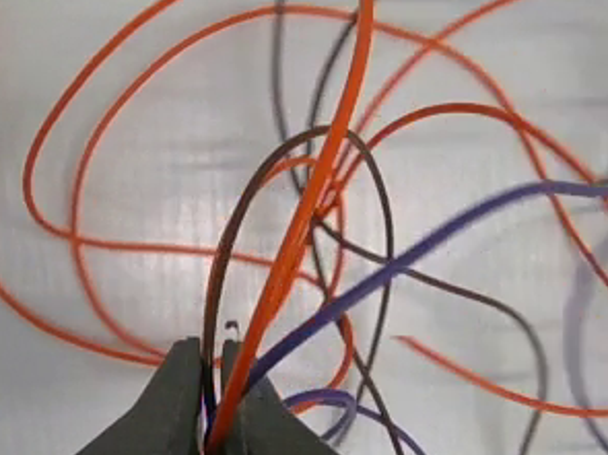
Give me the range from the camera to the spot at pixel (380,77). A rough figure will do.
230 mm
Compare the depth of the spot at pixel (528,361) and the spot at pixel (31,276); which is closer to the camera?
the spot at pixel (31,276)
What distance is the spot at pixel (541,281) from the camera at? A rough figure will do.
244 mm
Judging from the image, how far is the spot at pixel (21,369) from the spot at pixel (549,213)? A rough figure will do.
156 mm
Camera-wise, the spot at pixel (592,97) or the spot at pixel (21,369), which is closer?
the spot at pixel (21,369)
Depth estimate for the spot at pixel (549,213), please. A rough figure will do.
245 mm
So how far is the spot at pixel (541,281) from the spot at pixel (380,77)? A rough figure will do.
76 mm
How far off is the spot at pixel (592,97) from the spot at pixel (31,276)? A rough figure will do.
169 mm
